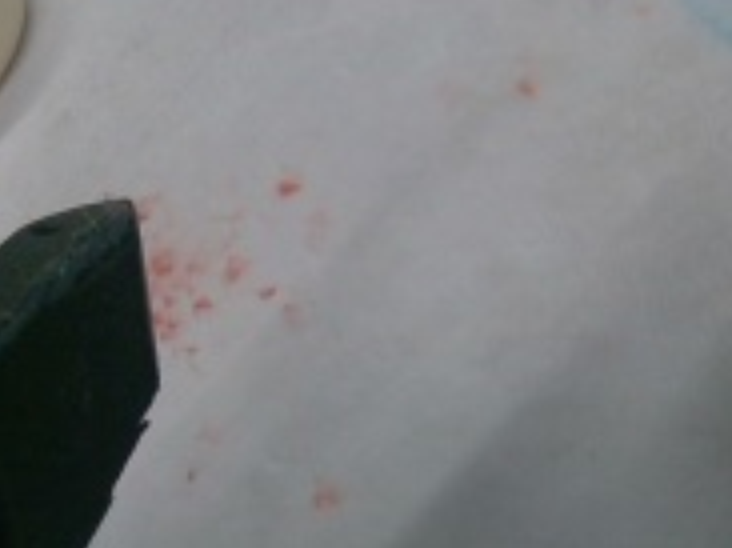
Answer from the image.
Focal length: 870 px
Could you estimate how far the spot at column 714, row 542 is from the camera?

The spot at column 714, row 542 sits 10.3 cm from the camera.

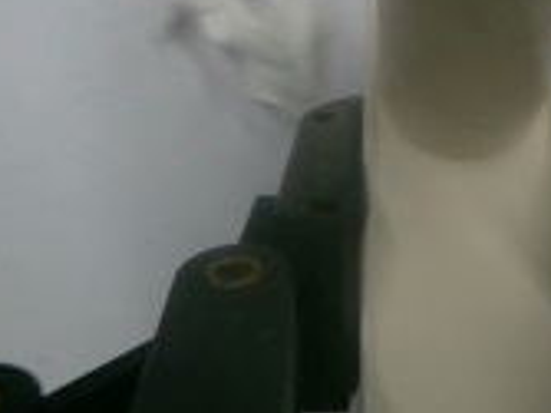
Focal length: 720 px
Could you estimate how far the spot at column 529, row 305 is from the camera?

The spot at column 529, row 305 sits 7.9 cm from the camera.

